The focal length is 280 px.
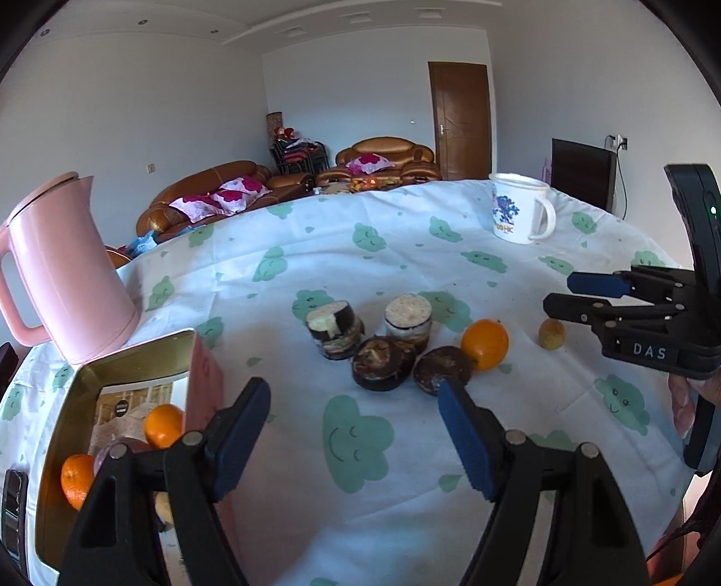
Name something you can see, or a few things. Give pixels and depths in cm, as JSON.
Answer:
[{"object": "pink tin", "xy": [205, 376], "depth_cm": 17.1}]

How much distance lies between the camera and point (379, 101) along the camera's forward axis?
3.48 metres

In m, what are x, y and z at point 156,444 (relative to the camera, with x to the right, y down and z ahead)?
(-0.129, 0.094, 0.122)

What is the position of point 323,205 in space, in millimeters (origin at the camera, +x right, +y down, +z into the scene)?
(-57, -136, 420)

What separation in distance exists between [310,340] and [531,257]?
1.025 ft

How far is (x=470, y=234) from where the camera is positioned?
416mm

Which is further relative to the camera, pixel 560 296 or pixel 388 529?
pixel 560 296

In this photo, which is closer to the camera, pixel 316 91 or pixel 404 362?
pixel 404 362

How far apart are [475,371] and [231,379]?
0.19m

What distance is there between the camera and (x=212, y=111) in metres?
2.65

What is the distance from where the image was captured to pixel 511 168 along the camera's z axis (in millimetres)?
3128

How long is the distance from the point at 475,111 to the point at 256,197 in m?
3.37

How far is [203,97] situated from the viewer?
2430mm

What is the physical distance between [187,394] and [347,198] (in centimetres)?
37.2

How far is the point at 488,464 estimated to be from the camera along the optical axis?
0.06 m

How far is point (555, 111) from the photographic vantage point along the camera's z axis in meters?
1.72

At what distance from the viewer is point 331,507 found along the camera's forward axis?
118 mm

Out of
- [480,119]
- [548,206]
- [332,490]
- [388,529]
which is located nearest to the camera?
[388,529]
